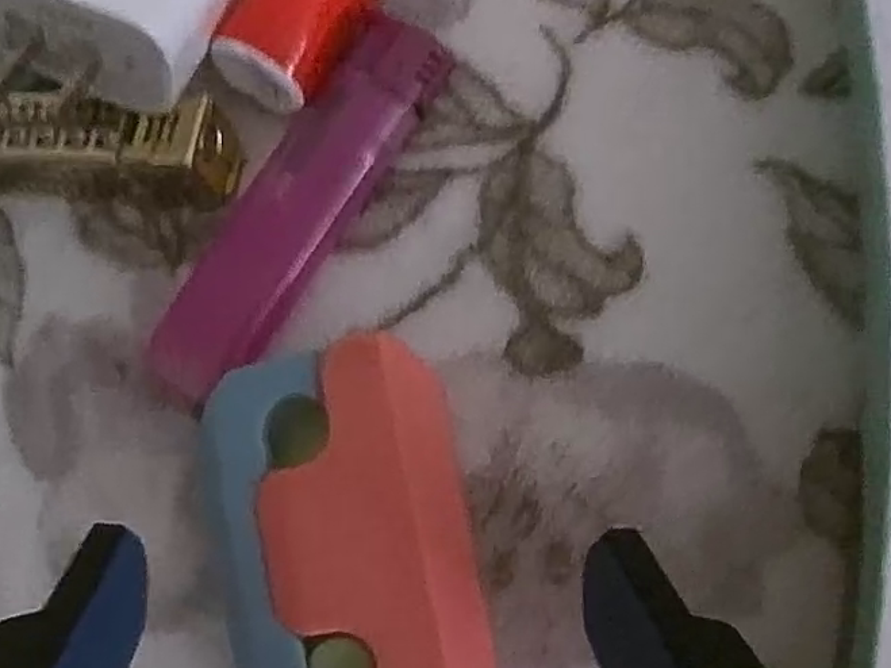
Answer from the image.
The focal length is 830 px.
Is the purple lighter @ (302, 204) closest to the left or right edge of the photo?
left
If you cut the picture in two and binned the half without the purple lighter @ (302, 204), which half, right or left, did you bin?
right
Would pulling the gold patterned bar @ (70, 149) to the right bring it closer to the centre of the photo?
yes
